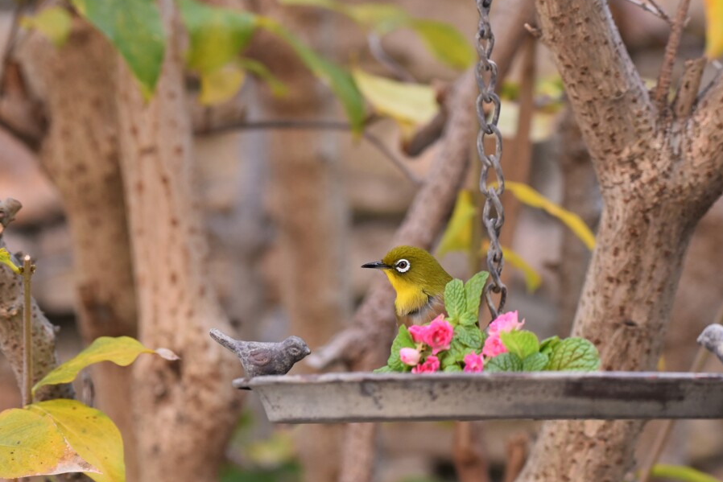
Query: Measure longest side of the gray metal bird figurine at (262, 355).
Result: 4.0cm
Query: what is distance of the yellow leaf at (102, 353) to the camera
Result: 64.3cm
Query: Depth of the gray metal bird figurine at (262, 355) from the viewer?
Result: 54.9cm
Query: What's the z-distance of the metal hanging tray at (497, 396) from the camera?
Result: 52.3cm
